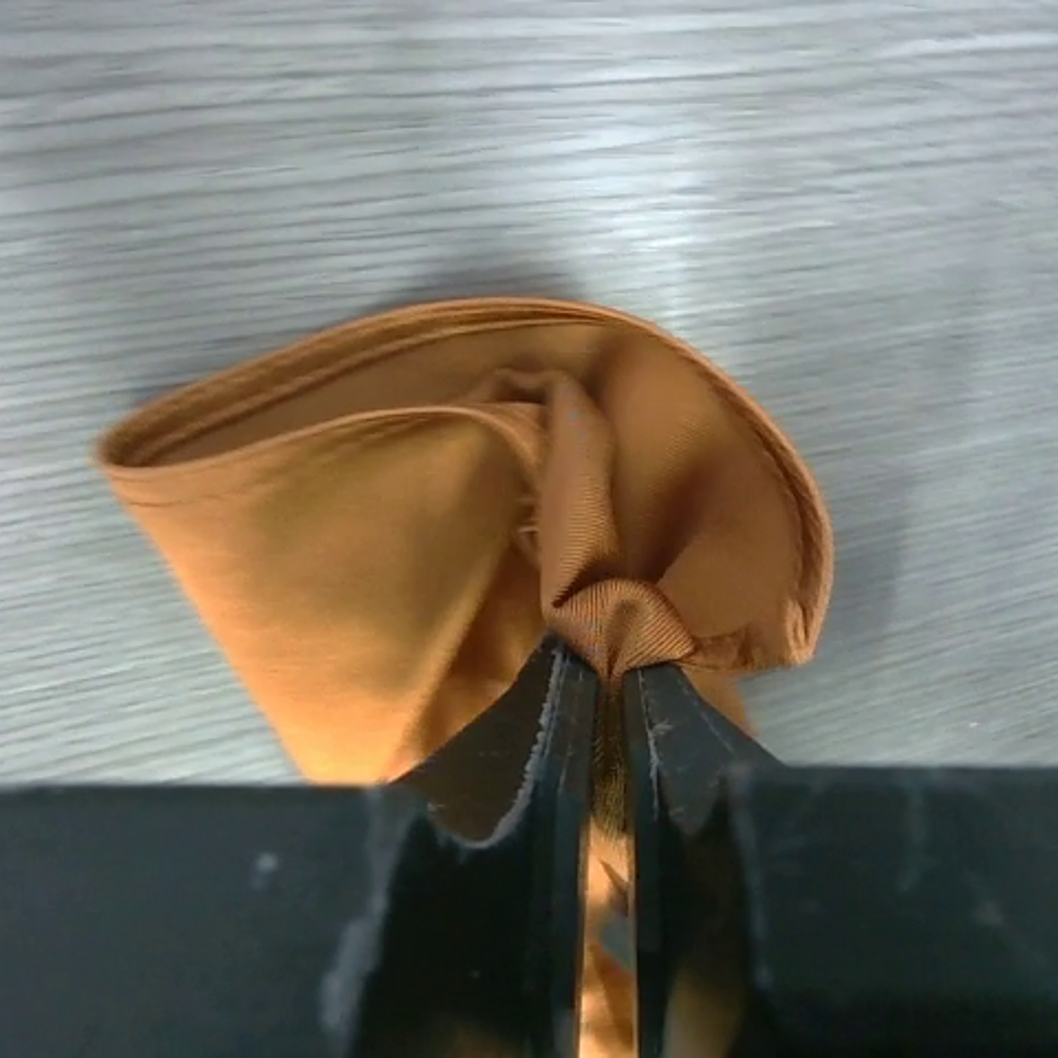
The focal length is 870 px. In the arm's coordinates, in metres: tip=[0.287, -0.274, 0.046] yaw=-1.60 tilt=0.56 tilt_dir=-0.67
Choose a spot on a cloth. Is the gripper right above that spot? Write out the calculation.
Cloth: pixel (428, 486)
Going straight down, the gripper lands at: (548, 558)
Gap right in the image ≈ -0.026 m
Gap up in the image ≈ 0.026 m
Image right, in the arm's axes = (cos(yaw), sin(yaw)) = (cos(-1.60), sin(-1.60)) = (-0.029, -1.000)
Image up, in the arm's axes = (-sin(yaw), cos(yaw)) = (1.000, -0.029)
Move = gap right × image right + gap up × image up = -0.026 × (-0.029, -1.000) + 0.026 × (1.000, -0.029) = (0.027, 0.025) m
Target = tip + move = (0.287, -0.274) + (0.027, 0.025) = (0.314, -0.249) m
Length of the move = √(0.027² + 0.025²) = 0.037 m
Lined up (within 0.02 m)? 0.037 ≥ 0.02, so no
